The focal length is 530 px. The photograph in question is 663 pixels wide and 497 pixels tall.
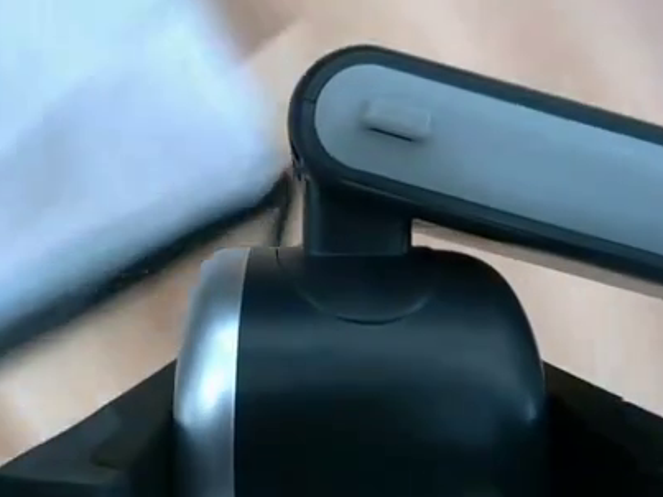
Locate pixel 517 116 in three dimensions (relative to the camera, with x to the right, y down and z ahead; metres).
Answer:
(0.021, -0.015, 0.063)

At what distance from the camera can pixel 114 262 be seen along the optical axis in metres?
0.192

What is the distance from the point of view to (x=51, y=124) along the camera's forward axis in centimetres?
18.3

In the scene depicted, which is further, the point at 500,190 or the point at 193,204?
the point at 193,204

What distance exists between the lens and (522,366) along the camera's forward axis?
2.69 inches

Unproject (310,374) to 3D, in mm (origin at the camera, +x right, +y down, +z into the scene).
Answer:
(-3, 15, 63)

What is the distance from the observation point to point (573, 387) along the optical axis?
0.081 m

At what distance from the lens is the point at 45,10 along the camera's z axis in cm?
17.9

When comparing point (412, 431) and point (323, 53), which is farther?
point (323, 53)

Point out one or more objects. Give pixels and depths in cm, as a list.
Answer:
- webcam [356, 415]: 6.2 cm

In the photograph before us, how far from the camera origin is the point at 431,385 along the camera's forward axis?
0.064m

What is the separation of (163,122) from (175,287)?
0.196 ft

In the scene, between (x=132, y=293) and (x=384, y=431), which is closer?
(x=384, y=431)

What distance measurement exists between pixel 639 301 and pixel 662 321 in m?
0.014

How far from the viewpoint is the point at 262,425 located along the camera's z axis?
61 mm

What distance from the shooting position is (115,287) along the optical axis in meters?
0.195

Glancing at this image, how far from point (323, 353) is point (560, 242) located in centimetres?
3.1
